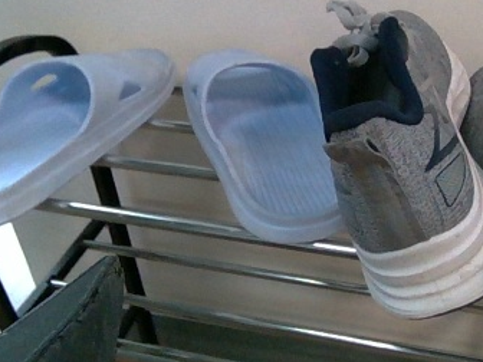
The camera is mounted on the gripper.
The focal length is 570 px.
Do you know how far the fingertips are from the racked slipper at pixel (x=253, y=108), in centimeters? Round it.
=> 37 centimeters
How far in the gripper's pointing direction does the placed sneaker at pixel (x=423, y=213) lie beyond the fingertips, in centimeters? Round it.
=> 13 centimeters
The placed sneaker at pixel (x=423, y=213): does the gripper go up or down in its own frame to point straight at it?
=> down
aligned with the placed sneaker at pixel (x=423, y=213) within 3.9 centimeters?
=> no
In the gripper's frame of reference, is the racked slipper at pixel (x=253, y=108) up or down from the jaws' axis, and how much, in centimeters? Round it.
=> down by 13 centimeters
